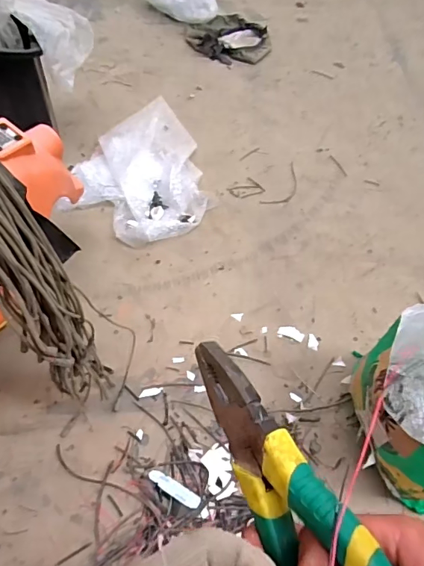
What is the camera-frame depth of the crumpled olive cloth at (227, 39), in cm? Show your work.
Edge pixels: (185, 41), (269, 37)
Actual size parallel to the image plane ≈ 29.8 cm
Size in pixels = √((269 - 185)² + (41 - 37)²) = 84 px
Focal length ≈ 440 px
Distance = focal length × actual size / size in pixels = 440 × 29.8 / 84 = 156.1 cm
